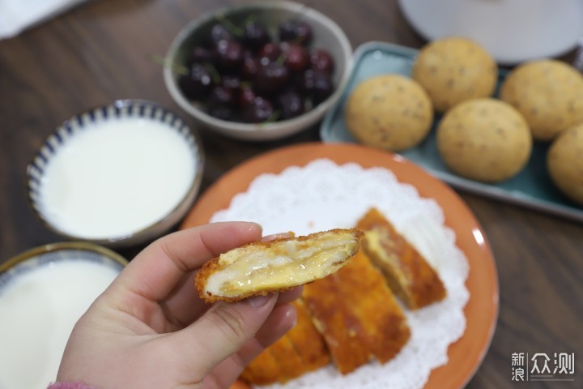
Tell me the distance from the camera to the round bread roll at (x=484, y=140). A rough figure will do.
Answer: About 20 in.
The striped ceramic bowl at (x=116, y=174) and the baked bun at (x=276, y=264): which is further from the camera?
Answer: The striped ceramic bowl is further away.
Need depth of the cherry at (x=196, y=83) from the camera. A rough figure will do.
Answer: The camera is 21 in from the cherry at (x=196, y=83).
